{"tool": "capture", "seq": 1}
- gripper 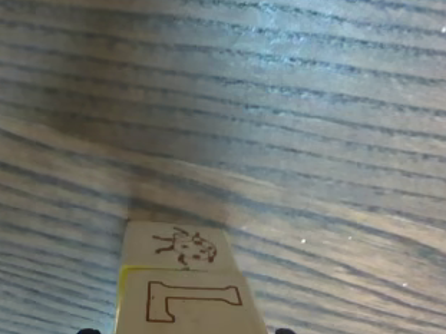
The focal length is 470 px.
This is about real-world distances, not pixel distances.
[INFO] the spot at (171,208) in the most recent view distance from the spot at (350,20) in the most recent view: 0.072 meters.
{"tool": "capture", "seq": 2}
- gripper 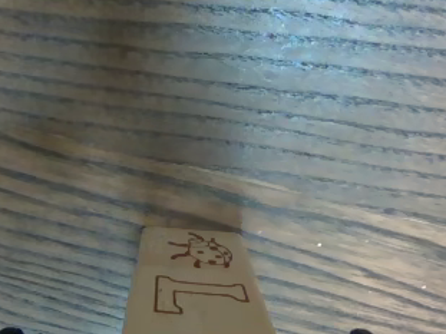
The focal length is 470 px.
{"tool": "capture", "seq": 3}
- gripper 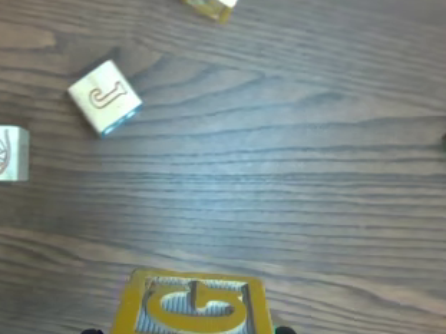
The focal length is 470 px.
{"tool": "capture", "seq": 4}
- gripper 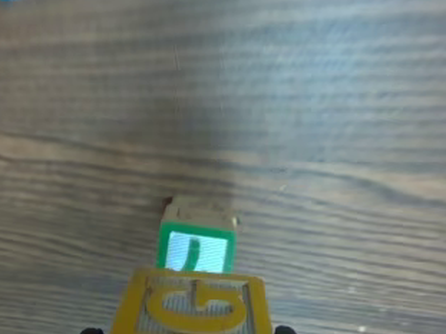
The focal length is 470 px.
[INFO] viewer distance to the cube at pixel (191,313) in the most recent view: 0.090 meters.
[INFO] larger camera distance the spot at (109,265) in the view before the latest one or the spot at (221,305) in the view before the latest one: The spot at (109,265) in the view before the latest one.
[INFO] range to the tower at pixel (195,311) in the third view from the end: 0.092 meters.
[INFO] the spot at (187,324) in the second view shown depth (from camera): 0.087 meters.
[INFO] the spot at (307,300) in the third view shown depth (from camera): 0.308 meters.
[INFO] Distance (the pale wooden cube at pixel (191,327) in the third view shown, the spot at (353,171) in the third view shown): 0.249 meters.
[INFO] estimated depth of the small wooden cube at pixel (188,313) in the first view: 0.094 meters.
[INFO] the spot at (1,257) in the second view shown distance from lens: 0.135 meters.
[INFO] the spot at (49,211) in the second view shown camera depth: 0.133 meters.
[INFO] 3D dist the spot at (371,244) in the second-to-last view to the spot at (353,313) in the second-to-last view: 0.047 meters.
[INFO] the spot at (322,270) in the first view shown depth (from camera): 0.148 meters.
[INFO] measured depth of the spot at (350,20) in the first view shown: 0.132 meters.
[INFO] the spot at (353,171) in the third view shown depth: 0.317 meters.
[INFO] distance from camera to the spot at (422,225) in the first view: 0.149 meters.
